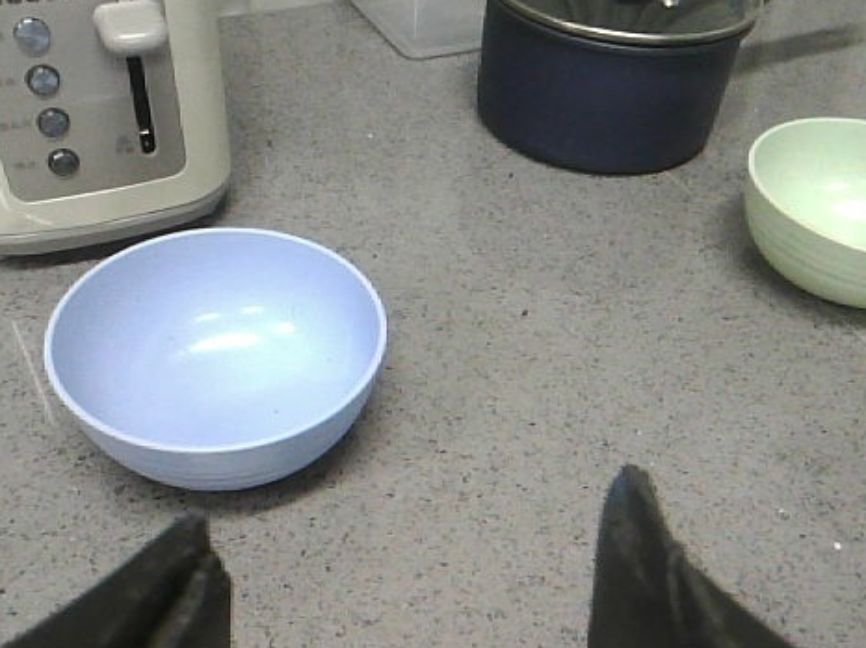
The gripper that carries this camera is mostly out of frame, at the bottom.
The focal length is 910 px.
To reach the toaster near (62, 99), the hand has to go left.
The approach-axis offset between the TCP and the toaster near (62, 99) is 33.5 centimeters.
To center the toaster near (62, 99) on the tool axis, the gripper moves 15.8 centimeters to the left and 4.7 centimeters up.
